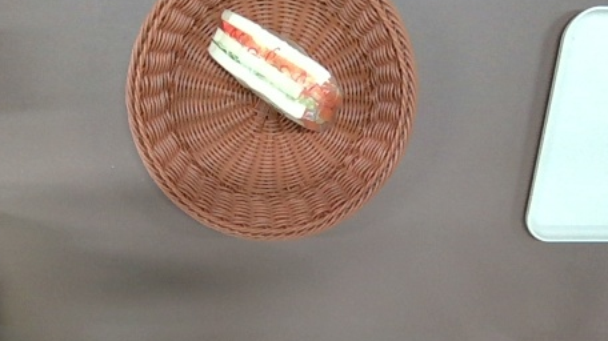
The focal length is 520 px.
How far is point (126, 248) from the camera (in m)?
0.630
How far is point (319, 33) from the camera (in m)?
0.540
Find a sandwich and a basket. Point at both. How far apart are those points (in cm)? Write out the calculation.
Sandwich: at (274, 68), depth ≈ 46.6 cm
Basket: at (230, 188), depth ≈ 59.4 cm
Gap in the image plane ≈ 10.5 cm
Depth gap = 59.4 − 46.6 = 12.8 cm
Straight-line distance = √(gap in the image plane² + depth gap²) = √(10.5² + 12.8²) = 16.6 cm
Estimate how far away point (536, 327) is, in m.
0.689
